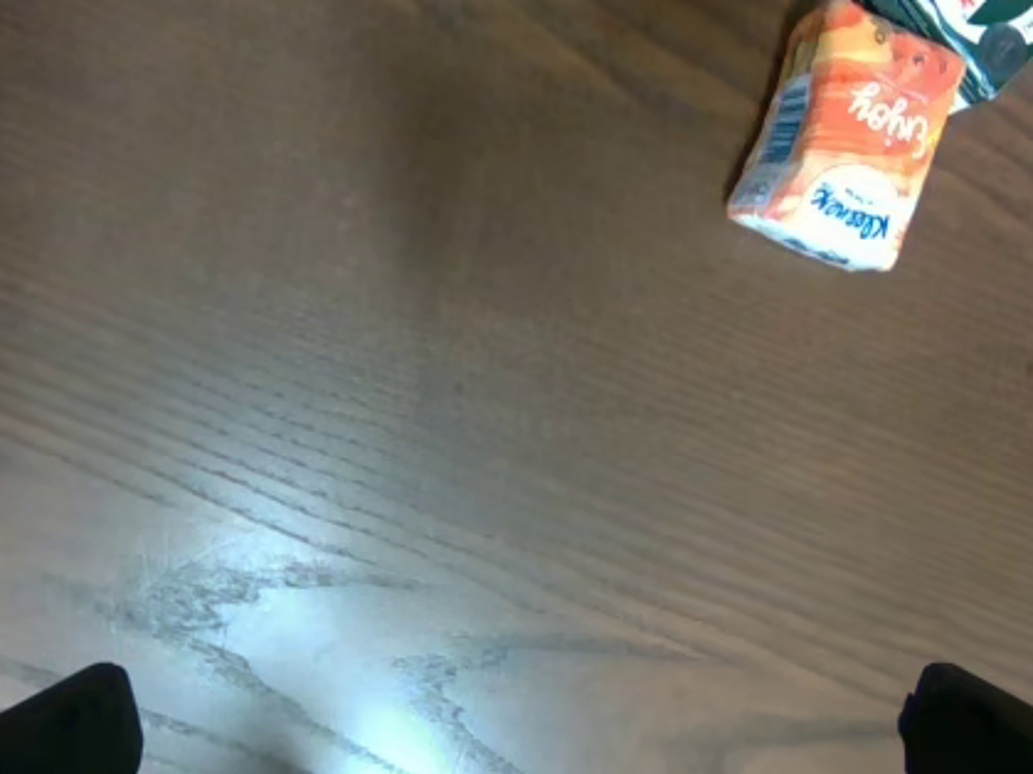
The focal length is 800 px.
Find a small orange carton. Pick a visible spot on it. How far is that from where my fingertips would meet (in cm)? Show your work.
Where the fingertips would meet: at (504, 711), depth ≈ 9.5 cm
Small orange carton: at (866, 89), depth ≈ 24.8 cm
Ahead = object depth - fingertip depth = 24.8 - 9.5 = 15.3 cm
Right of the fingertips ≈ 11.2 cm
Down from the fingertips ≈ -13.9 cm
Distance = √(ahead² + right² + down²) = √(15.3² + 11.2² + (-13.9)²) = 23.5 cm
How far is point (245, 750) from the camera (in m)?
0.282
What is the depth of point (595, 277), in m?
0.277
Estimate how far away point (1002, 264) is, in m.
0.300
